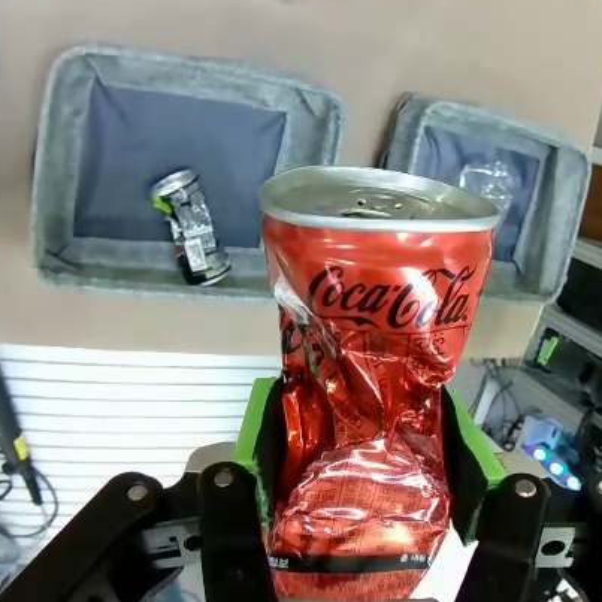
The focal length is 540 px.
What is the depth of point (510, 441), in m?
2.347
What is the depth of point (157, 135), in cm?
52.0
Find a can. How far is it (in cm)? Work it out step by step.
Position in the image: (177, 194)
Endpoints: (169, 176), (211, 285)
Apparent size = √((211 - 169)² + (285 - 176)²) = 117 px
Physical size ≈ 11.7 cm
Distance from the camera = focal length · physical size / apparent size = 540 · 11.7 / 117 = 54.0 cm
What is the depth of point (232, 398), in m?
0.837
